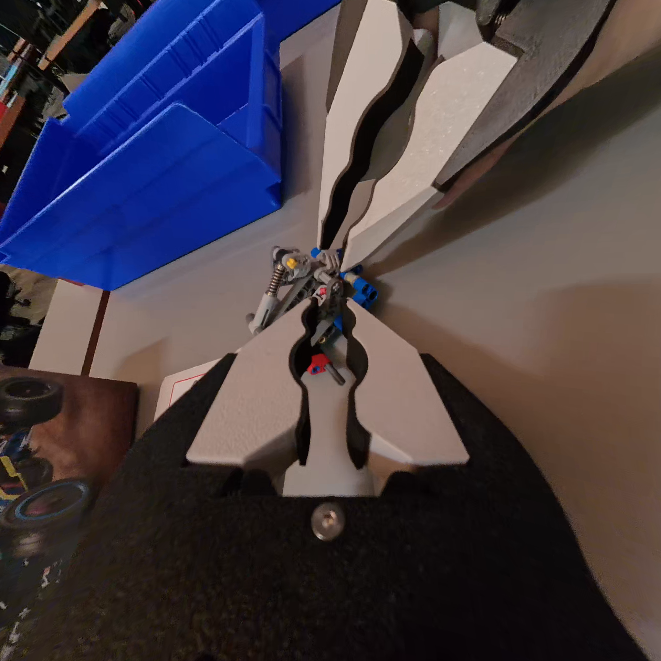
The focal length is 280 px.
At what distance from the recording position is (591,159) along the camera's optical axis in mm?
145

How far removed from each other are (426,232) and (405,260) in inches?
0.88

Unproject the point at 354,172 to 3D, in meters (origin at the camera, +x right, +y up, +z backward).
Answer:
(0.012, 0.078, -0.137)

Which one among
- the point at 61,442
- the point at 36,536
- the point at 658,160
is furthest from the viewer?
the point at 61,442

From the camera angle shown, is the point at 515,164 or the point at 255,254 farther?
the point at 255,254

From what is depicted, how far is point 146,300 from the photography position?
1.005 ft

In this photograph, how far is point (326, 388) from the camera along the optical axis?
0.573 ft

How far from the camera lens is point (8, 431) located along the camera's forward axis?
0.177 meters

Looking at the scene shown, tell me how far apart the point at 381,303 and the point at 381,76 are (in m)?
0.107

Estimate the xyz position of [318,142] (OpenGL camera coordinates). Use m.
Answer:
(-0.011, 0.172, -0.253)

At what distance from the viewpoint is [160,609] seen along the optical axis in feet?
0.132

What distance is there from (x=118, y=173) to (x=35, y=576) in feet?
0.855

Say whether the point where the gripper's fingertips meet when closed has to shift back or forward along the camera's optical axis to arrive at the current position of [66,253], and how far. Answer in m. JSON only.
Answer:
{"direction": "forward", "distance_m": 0.117}

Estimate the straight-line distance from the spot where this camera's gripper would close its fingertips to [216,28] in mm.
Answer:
330

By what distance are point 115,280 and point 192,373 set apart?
7.56 inches

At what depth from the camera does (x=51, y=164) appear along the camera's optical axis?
32.7cm

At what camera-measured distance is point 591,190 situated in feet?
0.460

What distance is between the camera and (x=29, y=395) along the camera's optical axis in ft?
0.631

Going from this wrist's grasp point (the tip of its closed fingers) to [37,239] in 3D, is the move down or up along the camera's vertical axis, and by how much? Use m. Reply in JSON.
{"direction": "up", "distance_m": 0.066}

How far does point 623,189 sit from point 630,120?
0.042 metres

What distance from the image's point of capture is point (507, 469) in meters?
0.062

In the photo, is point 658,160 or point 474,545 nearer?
point 474,545

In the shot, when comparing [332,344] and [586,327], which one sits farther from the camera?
[332,344]

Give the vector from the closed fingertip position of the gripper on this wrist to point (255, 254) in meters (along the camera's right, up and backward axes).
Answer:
(-0.067, 0.053, -0.093)

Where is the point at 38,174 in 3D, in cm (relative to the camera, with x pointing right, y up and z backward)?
(-33.0, 17.7, -31.4)

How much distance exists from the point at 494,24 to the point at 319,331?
138 mm

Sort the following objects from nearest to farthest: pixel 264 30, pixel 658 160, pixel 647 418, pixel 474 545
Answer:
pixel 474 545, pixel 647 418, pixel 658 160, pixel 264 30
